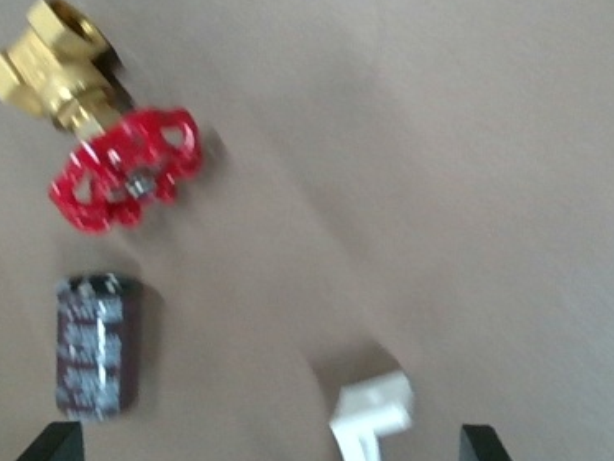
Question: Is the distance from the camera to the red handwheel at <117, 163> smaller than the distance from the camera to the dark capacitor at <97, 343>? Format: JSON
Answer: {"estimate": true}

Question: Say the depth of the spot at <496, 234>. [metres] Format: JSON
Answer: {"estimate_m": 0.217}

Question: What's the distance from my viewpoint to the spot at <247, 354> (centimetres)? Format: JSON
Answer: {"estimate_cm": 24.2}

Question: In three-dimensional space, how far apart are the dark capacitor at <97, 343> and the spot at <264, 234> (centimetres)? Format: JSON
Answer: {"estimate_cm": 6.9}

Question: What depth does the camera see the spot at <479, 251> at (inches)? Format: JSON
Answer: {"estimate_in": 8.6}

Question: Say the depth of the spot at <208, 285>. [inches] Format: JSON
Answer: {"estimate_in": 9.4}

